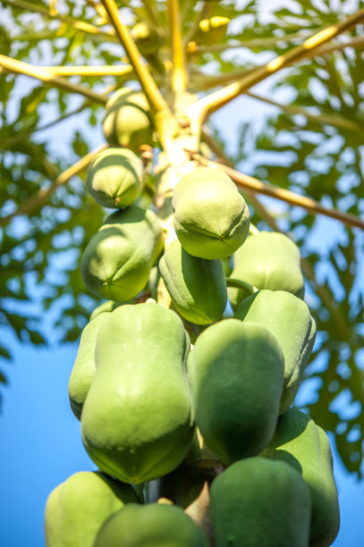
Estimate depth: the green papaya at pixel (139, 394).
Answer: Its depth is about 94.1 centimetres.
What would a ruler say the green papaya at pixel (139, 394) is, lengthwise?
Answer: I make the green papaya at pixel (139, 394) about 19.0 centimetres.
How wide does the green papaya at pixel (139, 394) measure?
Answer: I'd put it at 10.6 centimetres.
